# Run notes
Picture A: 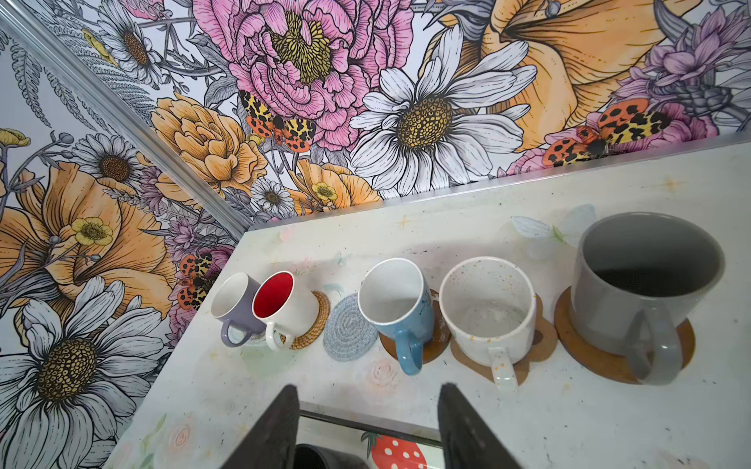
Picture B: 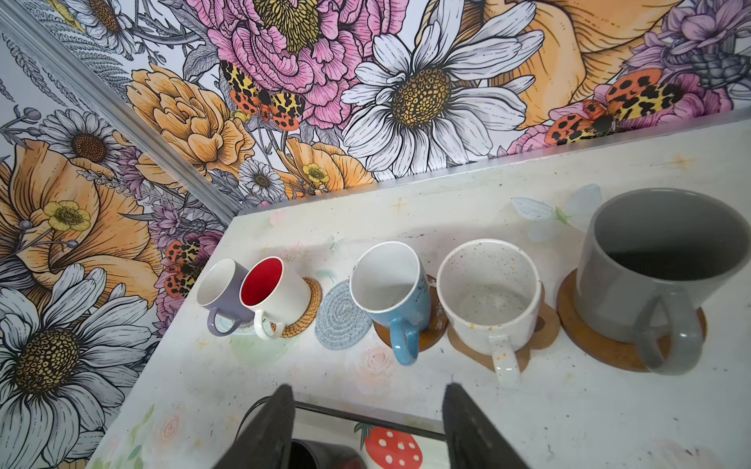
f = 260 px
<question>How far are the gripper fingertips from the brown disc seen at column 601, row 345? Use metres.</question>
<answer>0.289 metres</answer>
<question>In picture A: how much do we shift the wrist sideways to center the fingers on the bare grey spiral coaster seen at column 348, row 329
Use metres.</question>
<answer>0.029 metres left</answer>
